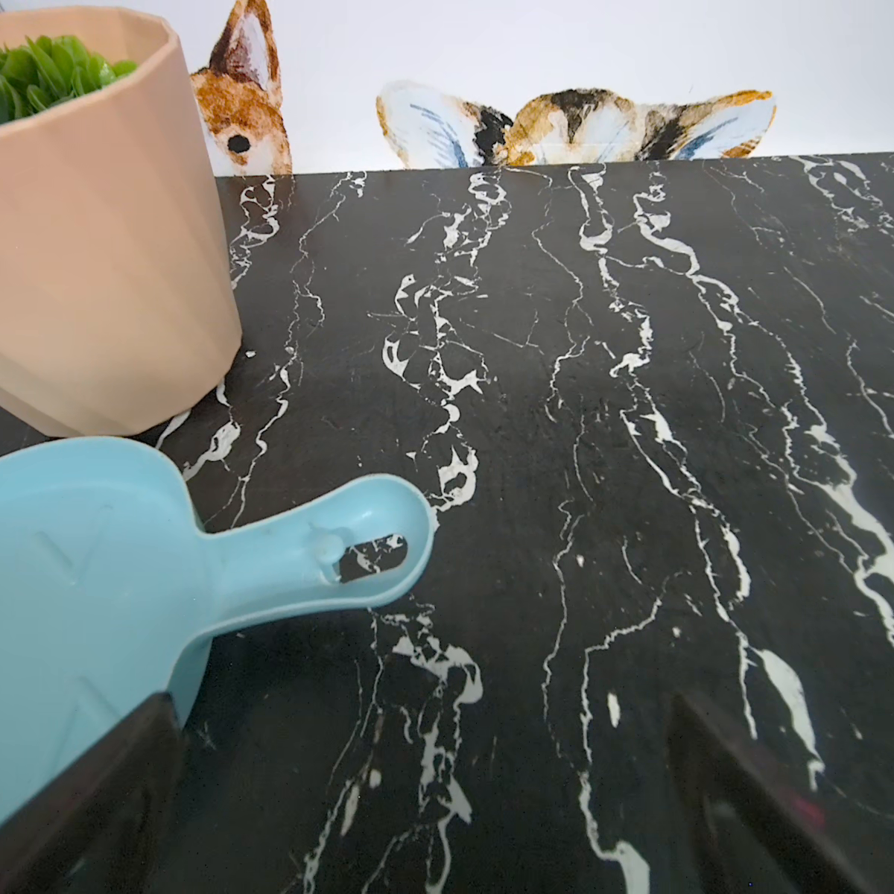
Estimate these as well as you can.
With this view, which vertical direction should the gripper go to avoid bumping into the plant pot at (34, 240)? Return JSON.
=> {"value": "down"}
Horizontally, is the gripper to the left or right of the light blue scoop at (59, 594) in the frame? Return JSON.
=> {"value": "right"}
On screen, must the plant pot at (34, 240) move down or up to reach the light blue scoop at (59, 594)? Return JSON.
=> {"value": "down"}
gripper close to the plant pot at (34, 240): should it move right or left to back off? Return JSON.
=> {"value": "right"}
